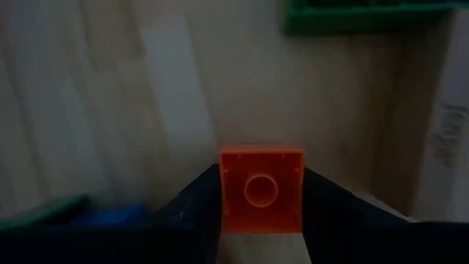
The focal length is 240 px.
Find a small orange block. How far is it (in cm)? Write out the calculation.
Location: (261, 168)
Edge pixels: (222, 188), (302, 188)
Size in pixels = 302 - 222 = 80 px
Real size ~ 2.9 cm
Depth = focal length * real size / size in pixels = 240 * 2.9 / 80 = 8.7 cm
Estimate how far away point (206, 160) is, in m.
0.113
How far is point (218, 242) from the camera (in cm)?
9.3
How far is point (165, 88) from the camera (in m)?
0.112
